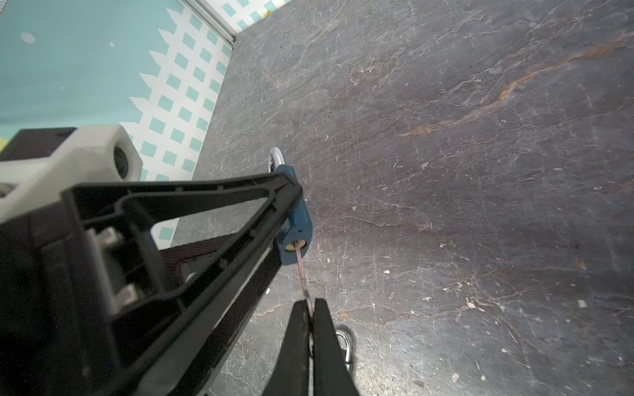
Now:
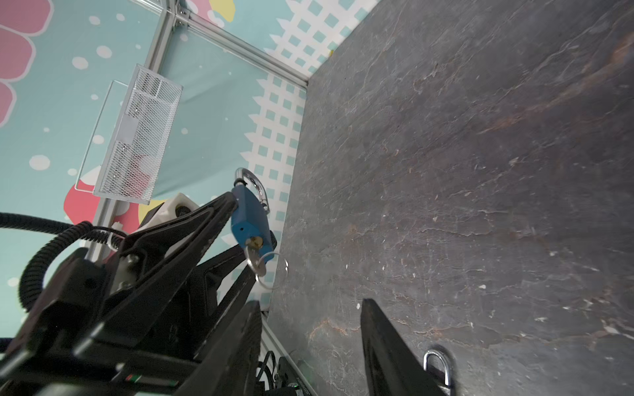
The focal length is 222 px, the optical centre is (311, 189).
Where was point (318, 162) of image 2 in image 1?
[238, 132]
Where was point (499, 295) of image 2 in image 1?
[398, 279]
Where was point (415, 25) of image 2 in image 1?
[360, 16]
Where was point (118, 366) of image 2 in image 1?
moved
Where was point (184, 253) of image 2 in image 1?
moved
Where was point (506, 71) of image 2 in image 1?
[429, 85]
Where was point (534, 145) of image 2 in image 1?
[441, 154]
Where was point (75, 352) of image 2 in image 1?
moved
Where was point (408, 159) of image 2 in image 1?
[337, 147]
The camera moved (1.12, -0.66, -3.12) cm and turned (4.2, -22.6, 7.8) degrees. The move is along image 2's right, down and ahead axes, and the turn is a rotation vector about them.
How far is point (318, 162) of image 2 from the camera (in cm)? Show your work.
In image 1: (238, 132)
Lens distortion: small
Without the rotation = (238, 132) rotated by (-4.2, 22.6, -7.8) degrees = (323, 156)
Shift in y = 156 - 162 = -6 px, too small to triangulate
Depth by eye ≈ 54.3 cm
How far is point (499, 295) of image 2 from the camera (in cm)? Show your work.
In image 1: (398, 279)
Lens distortion: small, but non-square pixels can throw off triangulation
Depth by eye ≈ 19.4 cm
